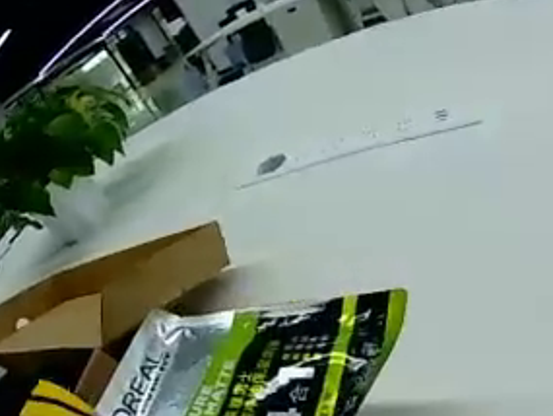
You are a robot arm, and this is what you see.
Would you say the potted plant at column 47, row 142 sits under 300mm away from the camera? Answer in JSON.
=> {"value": false}
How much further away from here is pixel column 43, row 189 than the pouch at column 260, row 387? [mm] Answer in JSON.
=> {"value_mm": 444}
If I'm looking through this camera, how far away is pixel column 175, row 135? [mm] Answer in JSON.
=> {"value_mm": 925}
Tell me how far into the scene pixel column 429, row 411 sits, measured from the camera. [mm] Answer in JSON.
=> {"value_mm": 183}
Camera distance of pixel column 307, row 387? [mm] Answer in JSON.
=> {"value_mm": 150}
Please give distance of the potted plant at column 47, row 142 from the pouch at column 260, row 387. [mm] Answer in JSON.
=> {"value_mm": 650}
